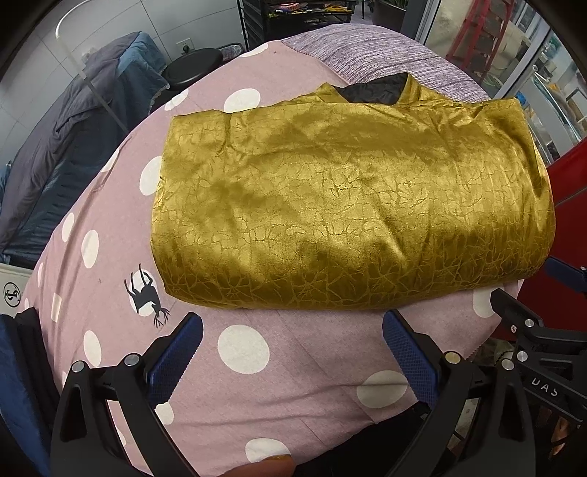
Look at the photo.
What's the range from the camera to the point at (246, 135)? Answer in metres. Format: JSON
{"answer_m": 0.212}
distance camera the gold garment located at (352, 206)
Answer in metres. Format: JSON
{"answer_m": 0.174}
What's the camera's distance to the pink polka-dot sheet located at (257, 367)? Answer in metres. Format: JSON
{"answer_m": 0.245}
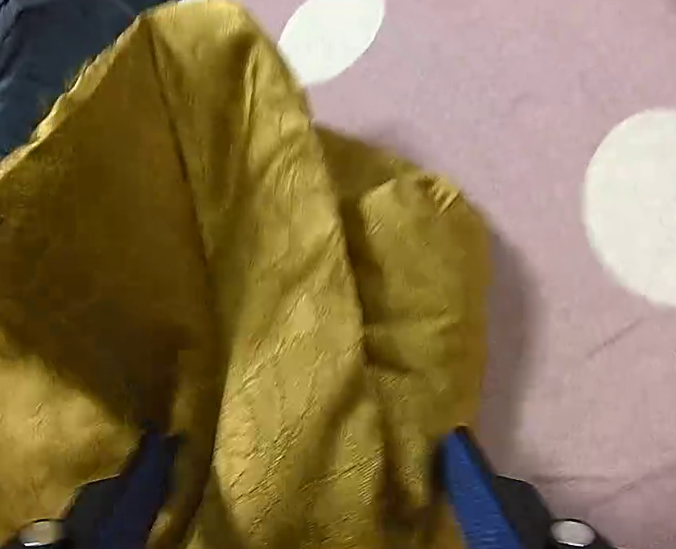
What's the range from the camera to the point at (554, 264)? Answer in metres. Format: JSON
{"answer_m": 0.152}
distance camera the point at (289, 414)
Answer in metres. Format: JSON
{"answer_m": 0.113}
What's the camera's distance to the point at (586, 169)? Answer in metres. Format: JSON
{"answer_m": 0.154}
